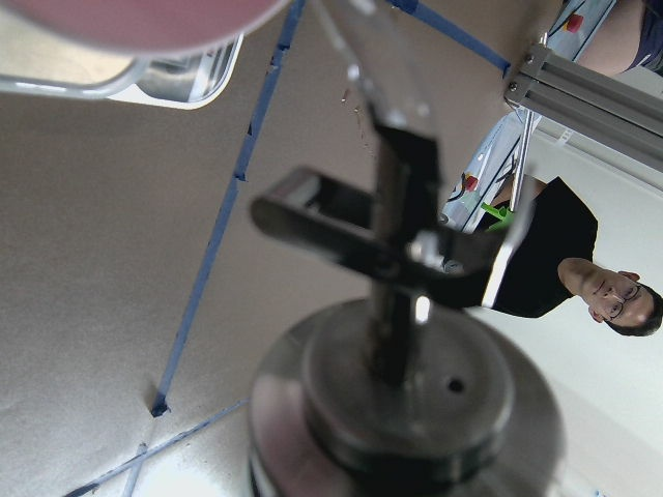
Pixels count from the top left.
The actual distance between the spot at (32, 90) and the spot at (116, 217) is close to 10.4 cm.
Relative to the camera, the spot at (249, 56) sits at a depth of 24.6 cm.
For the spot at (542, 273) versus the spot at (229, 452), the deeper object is the spot at (542, 273).
